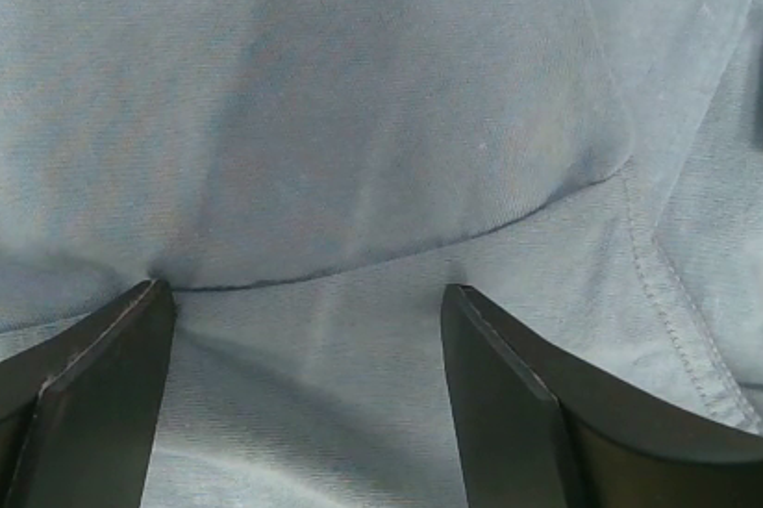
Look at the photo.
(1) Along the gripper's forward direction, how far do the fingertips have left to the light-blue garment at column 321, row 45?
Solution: 3 cm
